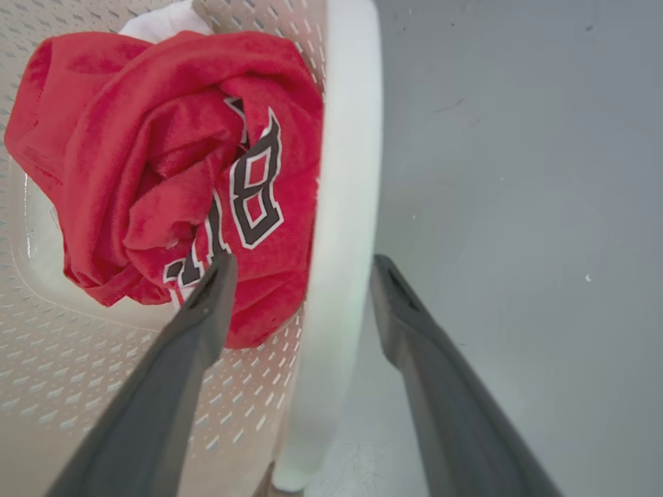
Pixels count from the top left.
(1) Is the gap between the camera and the spot at (x=596, y=299) smaller than 600 mm? Answer yes or no.
Solution: yes
(2) Is the gap between the camera and the spot at (x=563, y=435) smaller than 140 mm? Answer yes or no.
Solution: no
(3) Is the gap between the camera and the spot at (x=103, y=199) smaller than 80 mm? Answer yes or no.
Solution: no
(4) Is the gap between the camera and the spot at (x=146, y=179) smaller than 400 mm? Answer yes or no.
Solution: yes
